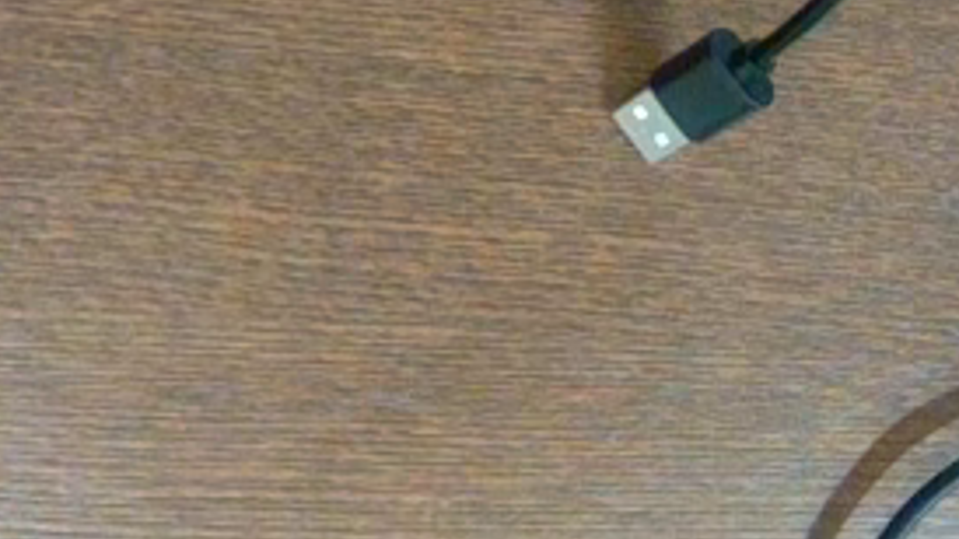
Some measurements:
> what is distance of the plug @ [705, 89] to the camera
about 18.5 centimeters
> For a two-finger grasp, how wide is the plug @ [705, 89]?
about 1.5 centimeters
